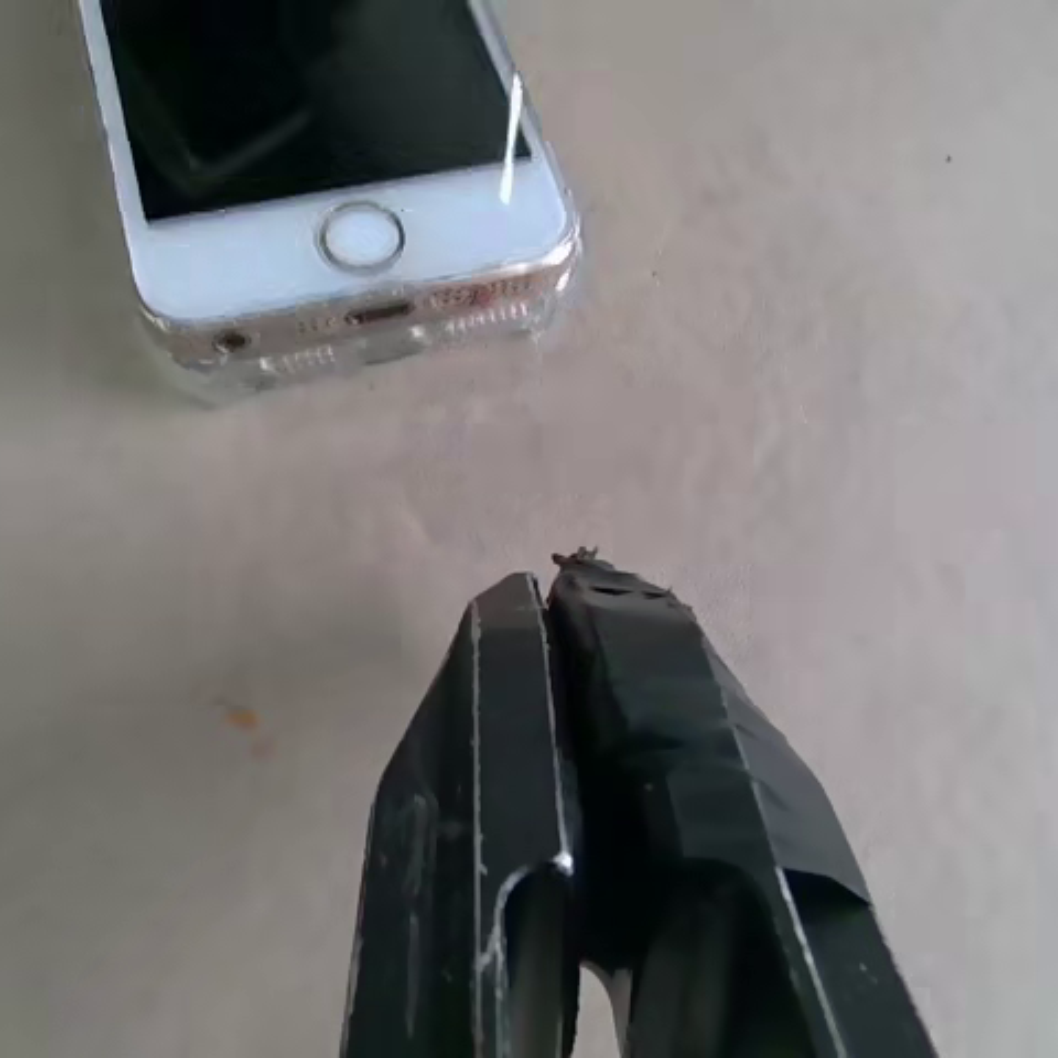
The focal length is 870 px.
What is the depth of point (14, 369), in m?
0.122
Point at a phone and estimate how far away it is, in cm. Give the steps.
Pixel: (342, 192)
Edge pixels: (120, 204), (534, 119)
Span in pixels = sqrt((534 - 120)^2 + (204 - 119)^2) = 423 px
True span: about 6.0 cm
Distance from the camera = focal length * true span / span in pixels = 870 * 6.0 / 423 = 12.3 cm
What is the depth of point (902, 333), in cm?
14.4
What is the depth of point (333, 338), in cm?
12.1
